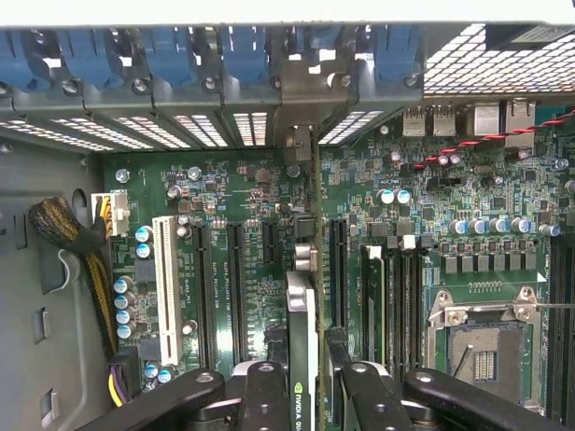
> The gpu at pixel x=302, y=322 — depth? Tell me briefly.
Looks like 15 cm.
> The spot at pixel x=385, y=265 — depth? Tell me briefly.
Looks like 22 cm.
> The spot at pixel x=44, y=195 — depth? Tell me briefly.
Looks like 17 cm.
> The spot at pixel x=568, y=425 — depth? Tell me briefly.
Looks like 24 cm.
> The spot at pixel x=470, y=342 — depth? Tell me briefly.
Looks like 23 cm.
> The spot at pixel x=88, y=103 — depth? Tell me briefly.
Looks like 11 cm.
